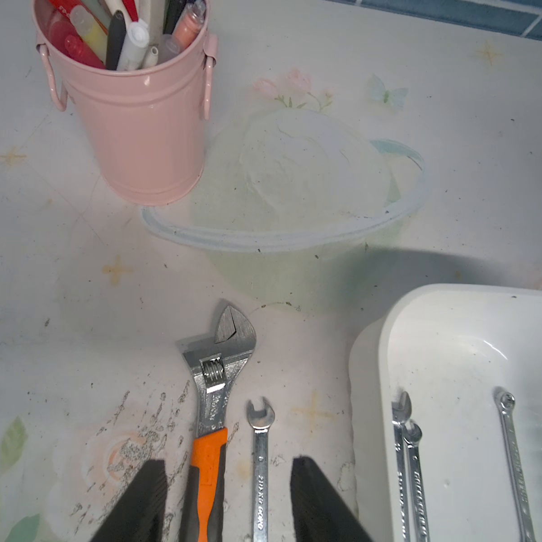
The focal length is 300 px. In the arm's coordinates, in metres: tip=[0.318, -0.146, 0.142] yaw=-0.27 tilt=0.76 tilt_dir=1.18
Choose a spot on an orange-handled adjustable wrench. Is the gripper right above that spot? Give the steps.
Orange-handled adjustable wrench: at (212, 413)
Where the gripper would land: (207, 420)
Error right in the image ≈ 0.004 m
Error up in the image ≈ 0.004 m
Image right, in the arm's axes = (cos(yaw), sin(yaw)) = (cos(-0.27), sin(-0.27)) = (0.964, -0.267)
Image up, in the arm's axes = (-sin(yaw), cos(yaw)) = (0.267, 0.964)
Move = error right × image right + error up × image up = 0.004 × (0.964, -0.267) + 0.004 × (0.267, 0.964) = (0.005, 0.003) m
Target = tip + move = (0.318, -0.146) + (0.005, 0.003) = (0.323, -0.143) m
Length of the move = √(0.005² + 0.003²) = 0.006 m
Lined up (within 0.02 m)? 0.006 < 0.02, so yes
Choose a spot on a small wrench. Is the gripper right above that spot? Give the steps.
Small wrench: at (260, 450)
Where the gripper would land: (207, 420)
Error right in the image ≈ 0.038 m
Error up in the image ≈ -0.021 m
Image right, in the arm's axes = (cos(yaw), sin(yaw)) = (cos(-0.27), sin(-0.27)) = (0.964, -0.267)
Image up, in the arm's axes = (-sin(yaw), cos(yaw)) = (0.267, 0.964)
Move = error right × image right + error up × image up = 0.038 × (0.964, -0.267) + (-0.021) × (0.267, 0.964) = (0.031, -0.030) m
Target = tip + move = (0.318, -0.146) + (0.031, -0.030) = (0.349, -0.176) m
Length of the move = √(0.031² + (-0.030)²) = 0.043 m
Lined up (within 0.02 m)? 0.043 ≥ 0.02, so no
